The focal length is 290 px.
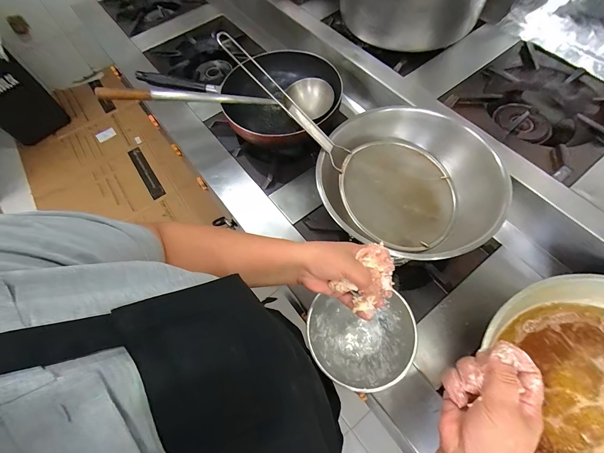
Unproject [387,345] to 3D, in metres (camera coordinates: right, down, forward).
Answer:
(0.146, 0.203, 0.496)

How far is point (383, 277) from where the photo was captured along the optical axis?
1.242 feet

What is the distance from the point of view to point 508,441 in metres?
0.241

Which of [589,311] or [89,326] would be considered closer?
[89,326]

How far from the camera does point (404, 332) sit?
0.482 m

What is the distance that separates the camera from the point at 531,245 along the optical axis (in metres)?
0.676

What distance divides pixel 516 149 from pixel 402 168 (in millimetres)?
215

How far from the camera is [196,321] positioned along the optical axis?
222 millimetres

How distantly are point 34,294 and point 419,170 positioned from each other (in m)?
0.619

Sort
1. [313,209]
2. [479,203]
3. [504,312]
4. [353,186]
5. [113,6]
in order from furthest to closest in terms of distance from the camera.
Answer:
[113,6]
[313,209]
[353,186]
[479,203]
[504,312]

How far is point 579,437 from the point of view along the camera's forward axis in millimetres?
386

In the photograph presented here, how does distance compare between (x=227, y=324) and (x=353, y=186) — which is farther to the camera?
(x=353, y=186)

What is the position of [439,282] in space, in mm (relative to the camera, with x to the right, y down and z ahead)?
(261, 106, 550)

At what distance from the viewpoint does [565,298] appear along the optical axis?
45.7 centimetres

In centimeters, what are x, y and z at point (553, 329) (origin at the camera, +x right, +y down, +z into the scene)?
(38.8, 15.8, 44.7)

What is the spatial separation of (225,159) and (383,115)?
14.93 inches

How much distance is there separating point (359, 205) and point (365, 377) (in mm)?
302

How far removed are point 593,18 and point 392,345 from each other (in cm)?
80.0

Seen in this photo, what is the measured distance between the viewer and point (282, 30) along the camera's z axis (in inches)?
37.35

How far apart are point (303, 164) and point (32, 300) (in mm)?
580

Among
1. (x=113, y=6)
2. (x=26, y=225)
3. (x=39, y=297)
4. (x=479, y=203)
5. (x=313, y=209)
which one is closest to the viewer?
(x=39, y=297)

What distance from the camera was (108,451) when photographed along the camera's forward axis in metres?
0.140

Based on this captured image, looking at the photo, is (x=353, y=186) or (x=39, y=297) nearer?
(x=39, y=297)
